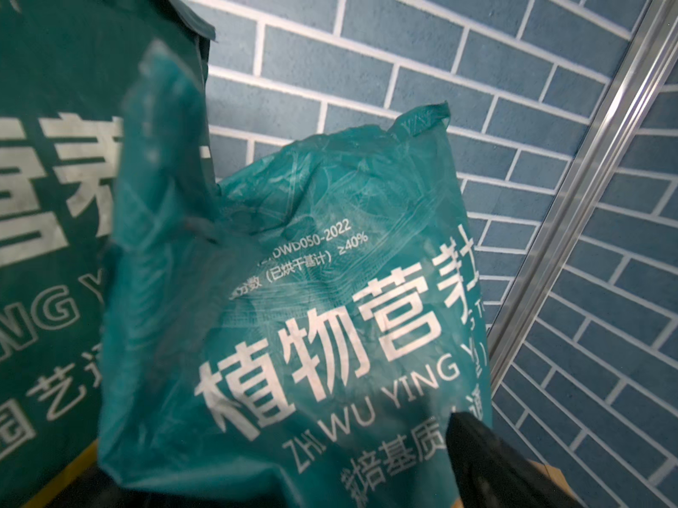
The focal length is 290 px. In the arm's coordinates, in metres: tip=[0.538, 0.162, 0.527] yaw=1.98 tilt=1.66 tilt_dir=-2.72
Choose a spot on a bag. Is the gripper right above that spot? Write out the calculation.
Bag: pixel (295, 335)
Spot straight below the gripper: (305, 425)
Offset right in the image ≈ -0.008 m
Offset up in the image ≈ 0.002 m
Image right, in the arm's axes = (cos(yaw), sin(yaw)) = (cos(1.98), sin(1.98)) = (-0.398, 0.917)
Image up, in the arm's axes = (-sin(yaw), cos(yaw)) = (-0.917, -0.398)
Move = offset right · image right + offset up · image up = -0.008 · (-0.398, 0.917) + 0.002 · (-0.917, -0.398) = (0.001, -0.008) m
Goal = tip + move = (0.538, 0.162) + (0.001, -0.008) = (0.539, 0.154) m
Length of the move = √(0.001² + (-0.008)²) = 0.008 m
Lined up (within 0.02 m)? 0.008 < 0.02, so yes
